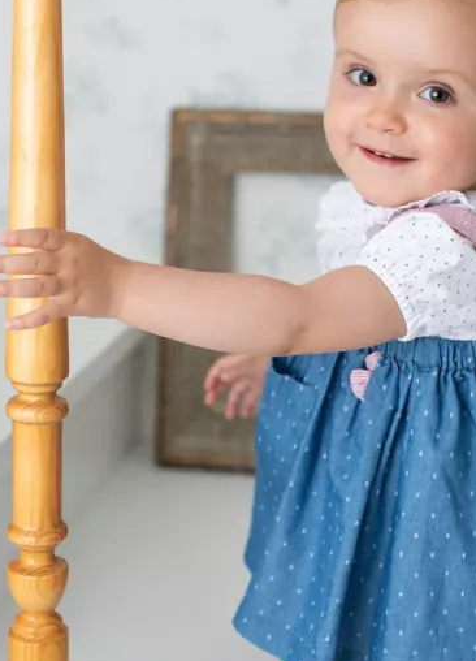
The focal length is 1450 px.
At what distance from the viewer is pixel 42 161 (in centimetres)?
92

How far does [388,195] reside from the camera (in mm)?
1109

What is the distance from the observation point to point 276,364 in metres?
1.24

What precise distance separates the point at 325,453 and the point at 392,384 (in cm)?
9

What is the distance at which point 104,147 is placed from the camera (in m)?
1.81

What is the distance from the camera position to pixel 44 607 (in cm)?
101

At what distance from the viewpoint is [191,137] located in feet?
5.78

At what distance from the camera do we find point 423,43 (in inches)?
42.2

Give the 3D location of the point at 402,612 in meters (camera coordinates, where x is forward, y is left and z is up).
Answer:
(1.11, -0.13, -0.22)

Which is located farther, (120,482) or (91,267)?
(120,482)

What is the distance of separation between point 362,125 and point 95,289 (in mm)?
310

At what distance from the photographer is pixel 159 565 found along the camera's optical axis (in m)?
1.58

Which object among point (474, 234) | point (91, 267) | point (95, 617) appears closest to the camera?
point (91, 267)

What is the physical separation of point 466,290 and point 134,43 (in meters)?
0.83

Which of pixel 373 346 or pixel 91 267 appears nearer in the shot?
pixel 91 267

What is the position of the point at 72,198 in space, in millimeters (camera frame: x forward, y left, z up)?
(1825, 207, 165)

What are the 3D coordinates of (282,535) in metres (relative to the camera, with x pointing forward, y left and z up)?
(1.19, -0.04, -0.17)

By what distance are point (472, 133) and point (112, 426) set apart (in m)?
0.87

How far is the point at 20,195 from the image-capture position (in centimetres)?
93

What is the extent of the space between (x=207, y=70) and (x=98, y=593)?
2.14 feet

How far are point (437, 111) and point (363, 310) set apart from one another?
0.18 m

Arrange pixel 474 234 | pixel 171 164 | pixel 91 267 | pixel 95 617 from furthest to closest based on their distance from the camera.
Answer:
pixel 171 164 > pixel 95 617 > pixel 474 234 > pixel 91 267
